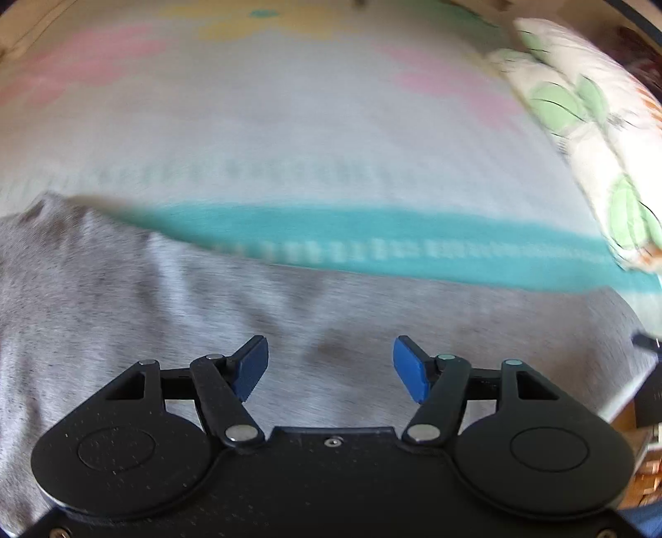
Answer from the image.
How far away from the viewer does pixel x=114, y=93 sit?
A. 0.992 metres B. 0.577 metres C. 0.336 metres D. 0.195 metres
D
How big is the depth gap between pixel x=257, y=62 and pixel x=440, y=527?
A. 0.071 metres B. 0.103 metres C. 0.148 metres D. 0.213 metres
D
Which is nearer to us in this shot, pixel x=114, y=306 or pixel x=116, y=117?
A. pixel x=116, y=117 B. pixel x=114, y=306
B
Who is nearer to the camera, pixel x=504, y=36 or pixel x=183, y=291?
A. pixel x=504, y=36 B. pixel x=183, y=291
B
How far is pixel x=114, y=306 away from pixel x=440, y=527?
A. 0.340 metres B. 0.158 metres C. 0.731 metres D. 1.573 metres
B
